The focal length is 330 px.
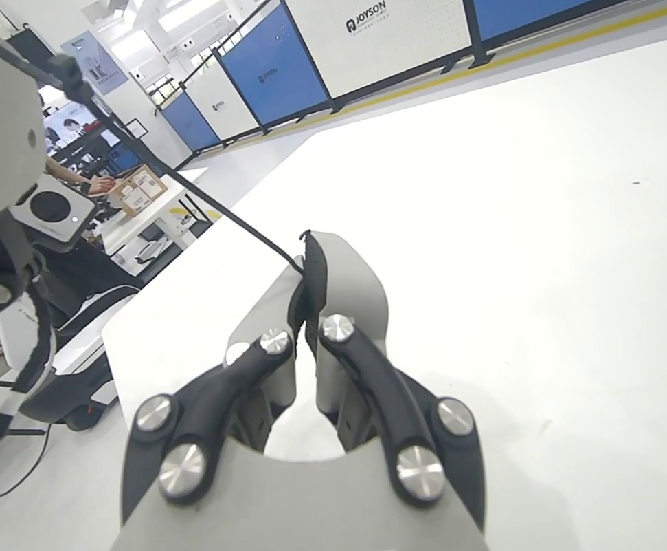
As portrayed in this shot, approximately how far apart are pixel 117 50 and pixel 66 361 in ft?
18.716

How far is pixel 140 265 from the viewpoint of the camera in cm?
275.5

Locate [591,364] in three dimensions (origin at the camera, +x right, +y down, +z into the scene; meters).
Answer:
(0.127, 0.044, 0.165)

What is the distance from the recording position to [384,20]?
88.73 inches

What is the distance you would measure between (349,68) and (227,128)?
2.505m

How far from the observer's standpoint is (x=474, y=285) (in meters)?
0.226

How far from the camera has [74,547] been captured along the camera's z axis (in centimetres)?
113.9

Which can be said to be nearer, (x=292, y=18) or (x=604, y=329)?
(x=604, y=329)

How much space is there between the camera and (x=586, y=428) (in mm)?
150

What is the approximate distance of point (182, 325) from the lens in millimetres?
378

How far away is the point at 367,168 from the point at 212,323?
28.7cm

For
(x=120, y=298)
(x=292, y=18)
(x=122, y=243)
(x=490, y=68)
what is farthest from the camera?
(x=292, y=18)

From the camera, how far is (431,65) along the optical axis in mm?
2356

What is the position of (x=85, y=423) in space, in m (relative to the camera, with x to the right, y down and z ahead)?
(-1.224, 0.729, 1.457)

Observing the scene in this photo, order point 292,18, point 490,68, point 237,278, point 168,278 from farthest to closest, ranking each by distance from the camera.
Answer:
point 292,18, point 490,68, point 168,278, point 237,278

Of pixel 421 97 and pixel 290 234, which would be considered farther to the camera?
pixel 421 97

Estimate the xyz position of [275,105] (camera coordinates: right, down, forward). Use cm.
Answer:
(-69.3, -206.2, 359.2)

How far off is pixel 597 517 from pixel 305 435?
0.142 metres

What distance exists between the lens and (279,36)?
281.8 centimetres

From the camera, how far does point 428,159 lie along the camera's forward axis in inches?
14.44

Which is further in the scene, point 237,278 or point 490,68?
point 490,68

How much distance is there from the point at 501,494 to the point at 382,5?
291.9cm

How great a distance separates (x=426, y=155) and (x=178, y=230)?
147.0cm
